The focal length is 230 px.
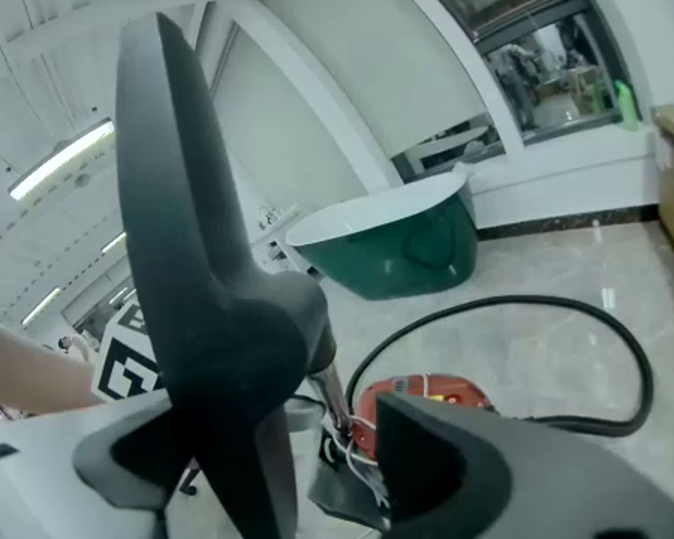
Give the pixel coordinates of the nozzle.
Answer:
[207,313]

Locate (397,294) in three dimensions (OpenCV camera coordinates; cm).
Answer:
(38.3, 15.3, 144.1)

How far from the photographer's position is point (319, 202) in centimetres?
226.5

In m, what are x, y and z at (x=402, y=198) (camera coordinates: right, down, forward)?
(0.441, -0.468, 1.502)

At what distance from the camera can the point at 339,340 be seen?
55.80 inches

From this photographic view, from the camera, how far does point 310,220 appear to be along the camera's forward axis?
1.851 meters

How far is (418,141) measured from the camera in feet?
4.783

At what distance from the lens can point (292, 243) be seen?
60.83 inches

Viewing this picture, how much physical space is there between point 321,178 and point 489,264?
4.982 ft

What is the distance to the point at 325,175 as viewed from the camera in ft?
6.554

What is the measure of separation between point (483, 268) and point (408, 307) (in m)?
0.488

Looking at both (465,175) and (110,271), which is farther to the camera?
(110,271)

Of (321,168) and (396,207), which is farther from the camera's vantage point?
(321,168)

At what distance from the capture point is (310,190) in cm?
221.7

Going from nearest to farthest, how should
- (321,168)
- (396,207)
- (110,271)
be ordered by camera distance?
(396,207)
(321,168)
(110,271)

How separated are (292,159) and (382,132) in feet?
3.027

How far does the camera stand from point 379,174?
5.318 ft

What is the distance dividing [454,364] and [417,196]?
3.269 feet
